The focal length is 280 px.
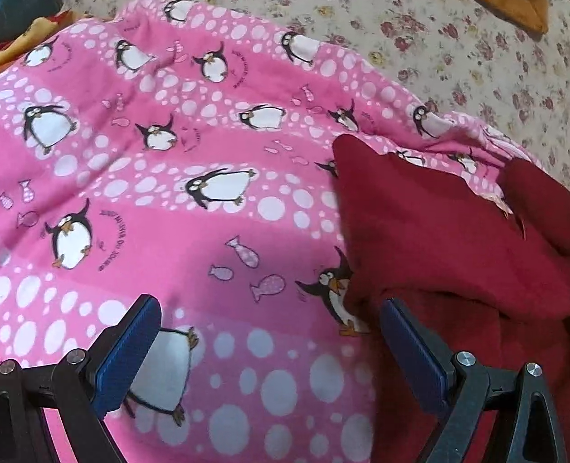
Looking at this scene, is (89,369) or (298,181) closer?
(89,369)

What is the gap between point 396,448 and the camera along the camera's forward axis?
0.094 metres

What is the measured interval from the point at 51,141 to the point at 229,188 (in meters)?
0.161

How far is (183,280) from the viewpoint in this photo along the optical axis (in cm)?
14.4

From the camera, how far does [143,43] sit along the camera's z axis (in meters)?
0.260

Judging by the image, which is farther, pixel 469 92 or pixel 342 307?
pixel 469 92

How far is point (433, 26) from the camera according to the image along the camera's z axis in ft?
0.939

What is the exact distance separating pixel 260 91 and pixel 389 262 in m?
0.269

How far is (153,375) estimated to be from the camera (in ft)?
0.344

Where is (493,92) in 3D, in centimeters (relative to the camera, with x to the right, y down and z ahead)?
(33.8, -21.8, 31.3)

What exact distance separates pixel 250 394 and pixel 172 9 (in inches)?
17.44

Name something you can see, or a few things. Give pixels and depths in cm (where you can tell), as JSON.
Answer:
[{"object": "floral bedsheet", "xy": [432, 20], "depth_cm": 28.3}, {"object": "bare blanket", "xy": [138, 182], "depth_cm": 20.3}, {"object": "garment", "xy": [455, 246]}]

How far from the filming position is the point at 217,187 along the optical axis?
0.201 metres

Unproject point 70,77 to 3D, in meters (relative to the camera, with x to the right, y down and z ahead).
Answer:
(-0.207, -0.150, 0.180)

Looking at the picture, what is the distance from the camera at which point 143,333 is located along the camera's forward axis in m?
0.091

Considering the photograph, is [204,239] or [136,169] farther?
[136,169]

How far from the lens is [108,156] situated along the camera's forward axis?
0.677 feet

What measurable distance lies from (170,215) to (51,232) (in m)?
0.093
